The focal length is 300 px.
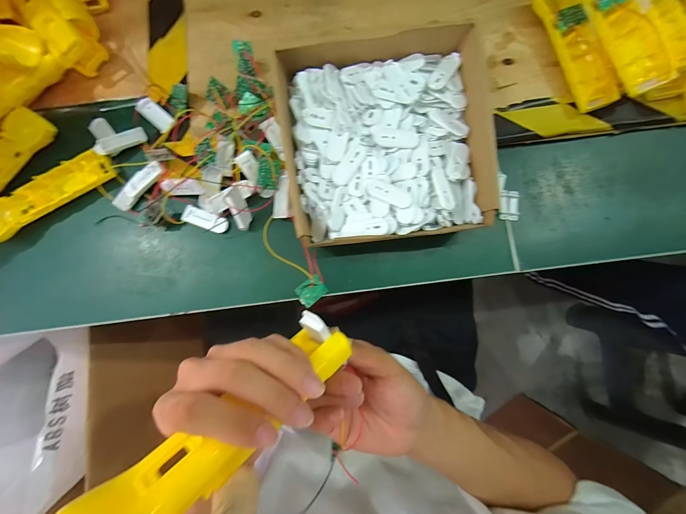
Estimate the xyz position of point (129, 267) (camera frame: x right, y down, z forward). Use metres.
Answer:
(-0.267, 0.013, 0.369)

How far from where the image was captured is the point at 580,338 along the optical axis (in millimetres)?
1023

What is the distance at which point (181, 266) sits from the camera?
36.5 centimetres

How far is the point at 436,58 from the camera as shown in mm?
334

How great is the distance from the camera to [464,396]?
0.47 meters

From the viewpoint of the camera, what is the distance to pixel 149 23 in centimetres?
39.1

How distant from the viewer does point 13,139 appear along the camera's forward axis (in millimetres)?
366

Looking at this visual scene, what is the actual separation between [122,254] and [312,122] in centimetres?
28.6

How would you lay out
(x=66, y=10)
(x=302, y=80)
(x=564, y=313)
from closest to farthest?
(x=302, y=80) < (x=66, y=10) < (x=564, y=313)

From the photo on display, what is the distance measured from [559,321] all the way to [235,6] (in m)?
1.27

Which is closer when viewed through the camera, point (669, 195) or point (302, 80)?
point (302, 80)

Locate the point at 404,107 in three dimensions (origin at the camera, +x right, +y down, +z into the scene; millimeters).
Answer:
(67, -165, 325)

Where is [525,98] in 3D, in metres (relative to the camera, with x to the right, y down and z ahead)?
(0.224, -0.195, 0.362)

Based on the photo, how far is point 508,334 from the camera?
1.09m

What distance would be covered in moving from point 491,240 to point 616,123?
207 mm

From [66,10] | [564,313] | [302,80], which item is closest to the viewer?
[302,80]

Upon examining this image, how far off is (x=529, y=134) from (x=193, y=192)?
0.42 meters

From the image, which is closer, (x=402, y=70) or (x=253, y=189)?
(x=402, y=70)

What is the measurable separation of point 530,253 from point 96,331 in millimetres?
755

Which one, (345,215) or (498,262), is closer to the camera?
(345,215)

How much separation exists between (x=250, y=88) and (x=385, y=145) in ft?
0.59

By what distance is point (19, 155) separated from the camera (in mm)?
370

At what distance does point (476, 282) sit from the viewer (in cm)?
104.5
